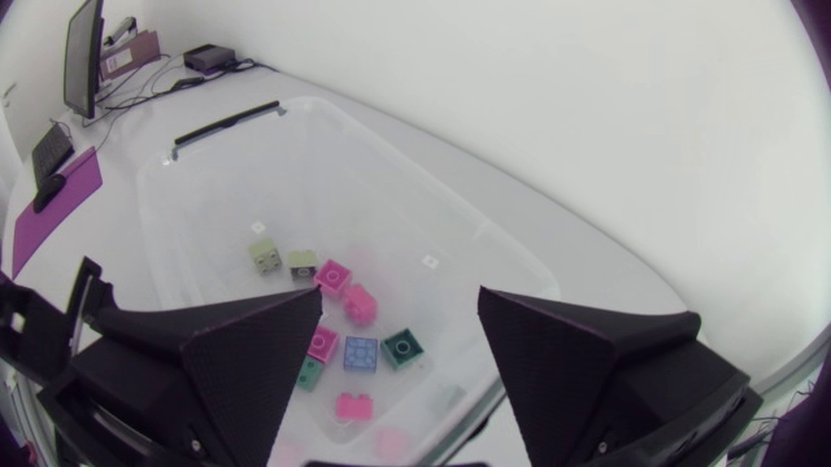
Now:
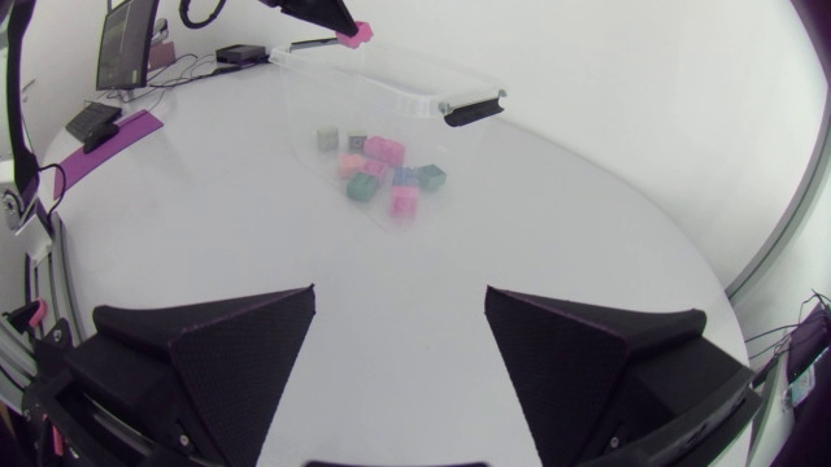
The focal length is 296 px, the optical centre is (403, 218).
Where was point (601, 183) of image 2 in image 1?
[633, 287]
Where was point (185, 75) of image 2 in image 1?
[143, 92]
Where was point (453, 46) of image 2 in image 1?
[464, 70]
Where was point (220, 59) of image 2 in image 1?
[187, 63]
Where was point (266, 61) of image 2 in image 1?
[235, 70]
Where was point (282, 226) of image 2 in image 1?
hidden
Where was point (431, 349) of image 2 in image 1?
out of view
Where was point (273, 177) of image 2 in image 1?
hidden
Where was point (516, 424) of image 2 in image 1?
out of view
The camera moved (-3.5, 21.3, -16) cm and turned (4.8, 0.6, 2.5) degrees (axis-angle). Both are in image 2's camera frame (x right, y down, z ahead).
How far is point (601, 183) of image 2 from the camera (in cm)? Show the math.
Same point in image 1: (633, 287)
Lens distortion: too large to triangulate
Estimated depth ≈ 54.3 cm
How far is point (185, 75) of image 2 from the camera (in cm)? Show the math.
Same point in image 1: (143, 92)
Lens distortion: too large to triangulate
Estimated depth ≈ 81.7 cm
